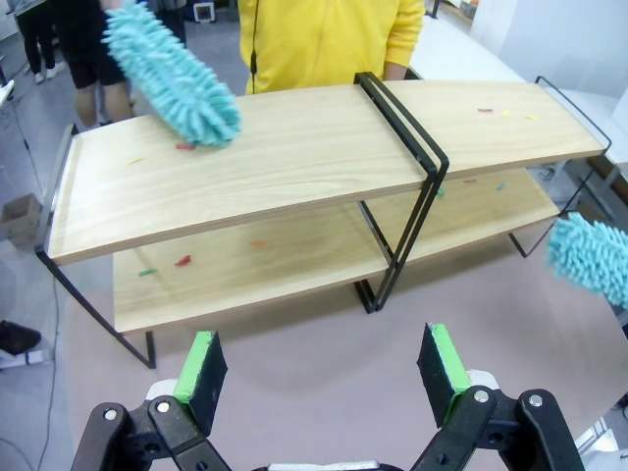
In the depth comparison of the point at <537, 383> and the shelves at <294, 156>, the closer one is the shelves at <294, 156>.
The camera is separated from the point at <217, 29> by 3124 mm.
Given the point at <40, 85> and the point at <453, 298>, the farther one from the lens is the point at <40, 85>.
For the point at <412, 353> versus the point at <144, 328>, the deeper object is the point at <412, 353>.
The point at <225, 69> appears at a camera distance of 2603 mm.
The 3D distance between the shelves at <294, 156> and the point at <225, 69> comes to 2681 mm.
